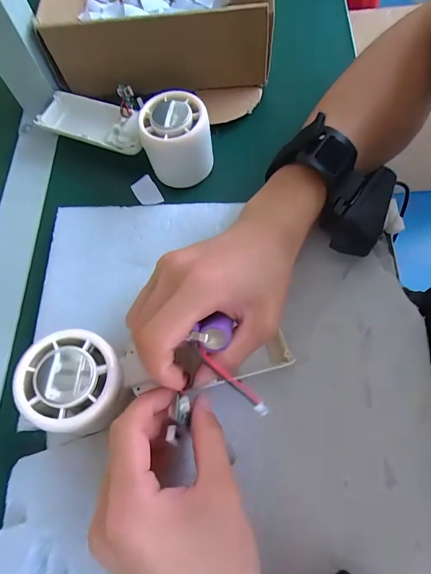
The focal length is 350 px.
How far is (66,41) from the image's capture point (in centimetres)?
29.0

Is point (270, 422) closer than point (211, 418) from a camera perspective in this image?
No

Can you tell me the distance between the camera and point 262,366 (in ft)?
0.78

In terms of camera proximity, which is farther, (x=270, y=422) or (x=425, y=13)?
(x=425, y=13)

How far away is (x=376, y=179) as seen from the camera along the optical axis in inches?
9.91

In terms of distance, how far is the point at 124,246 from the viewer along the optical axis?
0.926ft

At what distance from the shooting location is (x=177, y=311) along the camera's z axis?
17.5 centimetres

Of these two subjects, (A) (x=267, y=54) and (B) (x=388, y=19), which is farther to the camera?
(B) (x=388, y=19)

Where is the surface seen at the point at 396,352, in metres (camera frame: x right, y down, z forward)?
(0.124, 0.045, 0.237)

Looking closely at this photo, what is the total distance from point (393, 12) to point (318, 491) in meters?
1.29

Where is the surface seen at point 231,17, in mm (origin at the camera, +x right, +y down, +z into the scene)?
(13, -217, 278)

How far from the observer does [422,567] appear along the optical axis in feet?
0.64

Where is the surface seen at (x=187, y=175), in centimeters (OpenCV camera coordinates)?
(-2.4, -9.6, 29.6)

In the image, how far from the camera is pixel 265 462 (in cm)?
22.1

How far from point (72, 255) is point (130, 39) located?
18.2 centimetres

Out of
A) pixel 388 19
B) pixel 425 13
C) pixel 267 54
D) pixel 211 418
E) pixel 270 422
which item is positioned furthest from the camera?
pixel 388 19

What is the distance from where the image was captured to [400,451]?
21.6 centimetres

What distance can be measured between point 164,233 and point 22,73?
20.8 centimetres

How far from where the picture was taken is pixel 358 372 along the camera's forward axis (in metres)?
0.23

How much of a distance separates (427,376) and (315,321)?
0.08 metres

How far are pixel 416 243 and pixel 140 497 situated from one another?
1.37m

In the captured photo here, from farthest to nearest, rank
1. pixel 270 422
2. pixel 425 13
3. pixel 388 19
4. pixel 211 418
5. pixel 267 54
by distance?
pixel 388 19
pixel 267 54
pixel 425 13
pixel 270 422
pixel 211 418

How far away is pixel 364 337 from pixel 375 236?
2.78 inches
